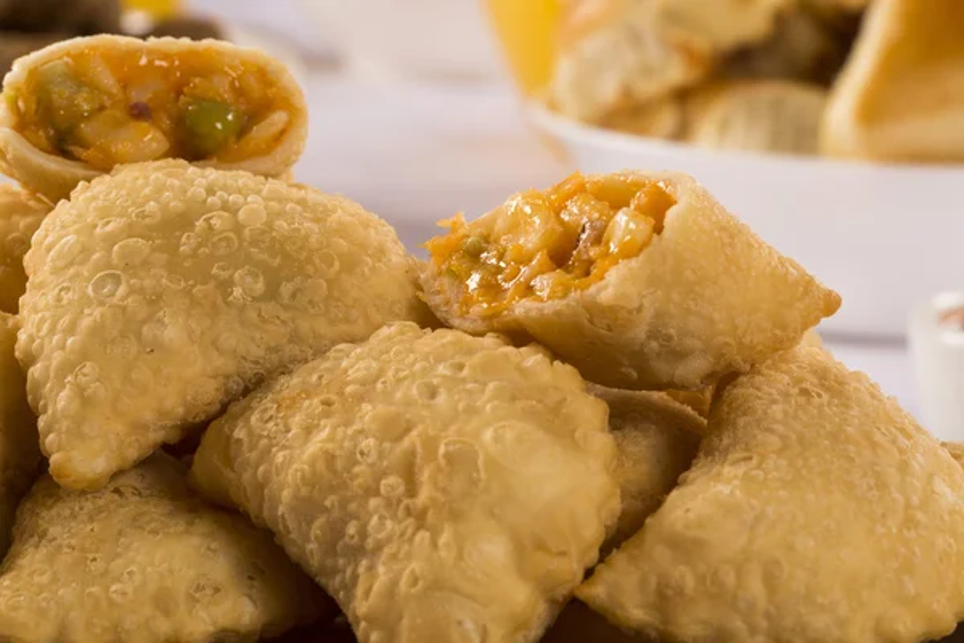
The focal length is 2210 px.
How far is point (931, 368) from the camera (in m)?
0.560
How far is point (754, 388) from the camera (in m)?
0.358
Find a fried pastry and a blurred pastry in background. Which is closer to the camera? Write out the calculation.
Fried pastry: at (624, 282), depth ≈ 34.7 cm
Blurred pastry in background: at (757, 116), depth ≈ 69.1 cm
Depths: 34.7 < 69.1
Answer: fried pastry
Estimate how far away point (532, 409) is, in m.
0.341
